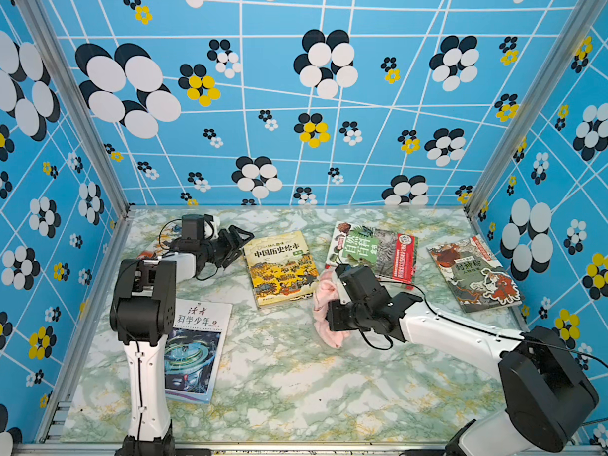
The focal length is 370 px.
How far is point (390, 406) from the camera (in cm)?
83.1
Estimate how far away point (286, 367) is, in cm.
88.8
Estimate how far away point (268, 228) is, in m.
1.171
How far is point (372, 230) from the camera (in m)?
1.125
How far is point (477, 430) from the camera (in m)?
0.598
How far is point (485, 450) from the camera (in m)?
0.600
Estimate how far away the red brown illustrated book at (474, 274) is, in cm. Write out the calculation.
Opposite edges: (453, 240), (495, 309)
Physical size ≈ 22.8 cm
Size in the image = sqrt((495 - 453)^2 + (309 - 240)^2) = 81 px
Distance from the camera = focal length * physical size / size in the image = 370 * 22.8 / 81 = 104.1 cm
